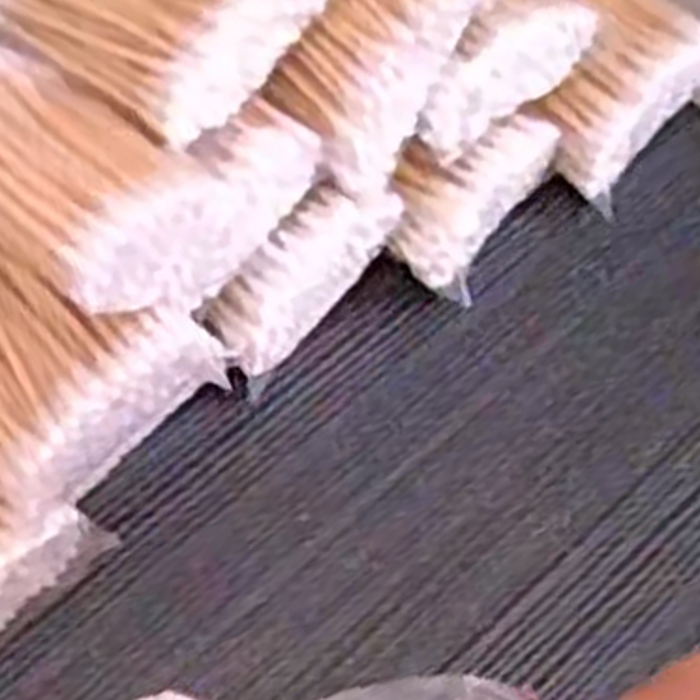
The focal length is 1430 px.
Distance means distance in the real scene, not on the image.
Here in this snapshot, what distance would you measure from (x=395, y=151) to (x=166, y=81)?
74 millimetres

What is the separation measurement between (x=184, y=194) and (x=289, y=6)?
64mm

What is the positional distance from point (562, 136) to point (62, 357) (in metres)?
0.172

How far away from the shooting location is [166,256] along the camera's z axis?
1.125 ft

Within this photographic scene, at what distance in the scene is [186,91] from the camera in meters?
0.359

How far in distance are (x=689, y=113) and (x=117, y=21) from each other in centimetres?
19.2

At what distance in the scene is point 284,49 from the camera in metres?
0.376

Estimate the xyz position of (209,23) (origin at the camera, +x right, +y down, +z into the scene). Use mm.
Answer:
(-34, -79, 357)

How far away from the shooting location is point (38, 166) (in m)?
0.327

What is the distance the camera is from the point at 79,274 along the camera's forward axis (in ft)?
1.032

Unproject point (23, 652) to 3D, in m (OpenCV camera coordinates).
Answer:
(-0.085, 0.079, 0.372)

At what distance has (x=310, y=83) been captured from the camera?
388 mm

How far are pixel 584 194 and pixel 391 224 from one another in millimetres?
70

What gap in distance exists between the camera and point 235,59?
1.192 feet

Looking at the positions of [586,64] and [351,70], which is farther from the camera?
[586,64]

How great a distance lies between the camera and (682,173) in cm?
44.9

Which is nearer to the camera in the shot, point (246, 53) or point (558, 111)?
point (246, 53)

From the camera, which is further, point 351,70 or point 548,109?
point 548,109

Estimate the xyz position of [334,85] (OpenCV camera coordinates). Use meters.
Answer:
(-0.004, -0.069, 0.384)

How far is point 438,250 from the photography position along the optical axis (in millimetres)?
417

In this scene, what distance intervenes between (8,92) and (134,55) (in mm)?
38
